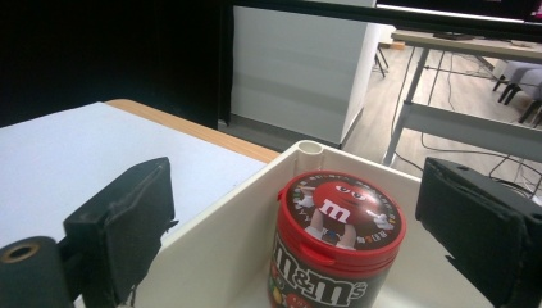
**Question:** What's the distance from my viewpoint to point x=368, y=114?
A: 4773 millimetres B: 9780 millimetres C: 1137 millimetres D: 2329 millimetres
**Answer:** D: 2329 millimetres

**Question:** How far is point x=501, y=273 from me, looking through this camera?
A: 45 millimetres B: 63 millimetres C: 89 millimetres
**Answer:** B: 63 millimetres

**Question:** If I'm looking through this camera, how far away is point x=328, y=239?
A: 69 millimetres B: 123 millimetres
**Answer:** B: 123 millimetres

**Question:** In this picture, how far from the camera is point x=164, y=238?
A: 77 millimetres B: 108 millimetres C: 153 millimetres
**Answer:** B: 108 millimetres

**Question:** Camera distance of point x=191, y=185?
A: 152 millimetres B: 270 millimetres
**Answer:** B: 270 millimetres

